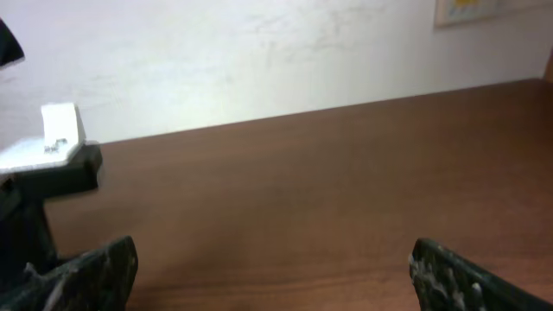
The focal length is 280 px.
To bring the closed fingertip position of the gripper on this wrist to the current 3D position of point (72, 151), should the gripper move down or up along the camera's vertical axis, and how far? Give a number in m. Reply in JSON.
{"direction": "up", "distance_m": 0.037}

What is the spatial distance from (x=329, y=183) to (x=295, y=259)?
0.438 feet

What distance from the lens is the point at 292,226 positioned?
0.332 metres

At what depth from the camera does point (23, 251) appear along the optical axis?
19.1 cm

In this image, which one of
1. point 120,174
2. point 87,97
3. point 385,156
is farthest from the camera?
point 87,97

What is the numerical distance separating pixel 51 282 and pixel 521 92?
2.384 feet

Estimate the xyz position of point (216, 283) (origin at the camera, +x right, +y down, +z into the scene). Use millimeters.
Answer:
(-58, 131, 282)

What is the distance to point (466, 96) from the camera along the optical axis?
56.5 cm

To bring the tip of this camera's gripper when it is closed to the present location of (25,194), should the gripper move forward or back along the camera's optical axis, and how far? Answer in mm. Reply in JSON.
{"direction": "forward", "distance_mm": 82}

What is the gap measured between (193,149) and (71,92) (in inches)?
11.89

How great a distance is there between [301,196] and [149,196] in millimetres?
237

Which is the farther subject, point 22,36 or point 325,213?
point 22,36

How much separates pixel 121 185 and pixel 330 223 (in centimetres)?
35.9

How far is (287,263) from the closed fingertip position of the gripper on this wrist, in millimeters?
210

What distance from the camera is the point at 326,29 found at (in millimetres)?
537

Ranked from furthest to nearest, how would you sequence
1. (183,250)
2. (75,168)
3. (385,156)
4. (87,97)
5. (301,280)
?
(87,97) → (385,156) → (183,250) → (301,280) → (75,168)

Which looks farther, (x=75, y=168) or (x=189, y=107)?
(x=189, y=107)

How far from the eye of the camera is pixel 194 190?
1.407 ft

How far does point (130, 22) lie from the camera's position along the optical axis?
52.5 centimetres

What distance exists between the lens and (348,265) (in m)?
0.276

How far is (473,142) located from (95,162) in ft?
1.597

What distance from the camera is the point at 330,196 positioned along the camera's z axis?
368 millimetres

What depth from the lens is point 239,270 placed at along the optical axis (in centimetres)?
29.1

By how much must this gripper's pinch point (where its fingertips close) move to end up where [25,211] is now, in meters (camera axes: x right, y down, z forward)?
(-0.177, 0.006, 0.103)

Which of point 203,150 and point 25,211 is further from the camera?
point 203,150

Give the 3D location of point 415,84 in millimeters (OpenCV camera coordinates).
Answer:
(299, -149, 593)

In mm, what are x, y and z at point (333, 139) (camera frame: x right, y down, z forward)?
(105, -26, 496)
